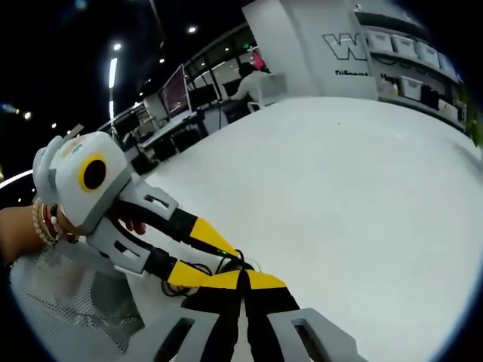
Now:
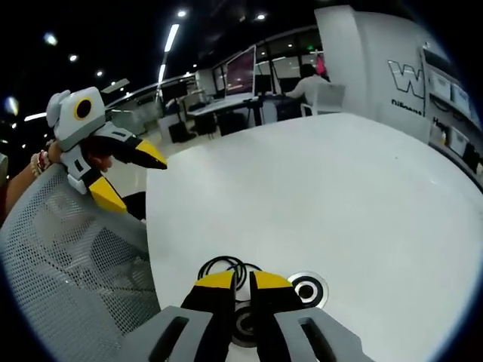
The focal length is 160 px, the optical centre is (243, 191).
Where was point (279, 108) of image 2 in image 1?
[228, 113]
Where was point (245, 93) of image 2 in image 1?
[184, 112]
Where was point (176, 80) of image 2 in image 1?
[127, 113]
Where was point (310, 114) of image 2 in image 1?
[257, 109]
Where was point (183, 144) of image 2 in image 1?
[147, 174]
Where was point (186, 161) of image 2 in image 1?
hidden
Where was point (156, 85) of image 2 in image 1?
[110, 123]
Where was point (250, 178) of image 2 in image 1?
[195, 190]
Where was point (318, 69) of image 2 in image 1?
[257, 64]
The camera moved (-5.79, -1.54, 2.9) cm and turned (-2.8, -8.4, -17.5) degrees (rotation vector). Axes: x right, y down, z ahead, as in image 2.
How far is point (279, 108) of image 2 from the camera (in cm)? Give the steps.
In image 1: (228, 113)
Lens distortion: too large to triangulate
Depth by eye ≈ 185.9 cm
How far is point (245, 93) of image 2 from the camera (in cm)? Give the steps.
In image 1: (184, 112)
Lens distortion: too large to triangulate
Depth by eye ≈ 59.4 cm
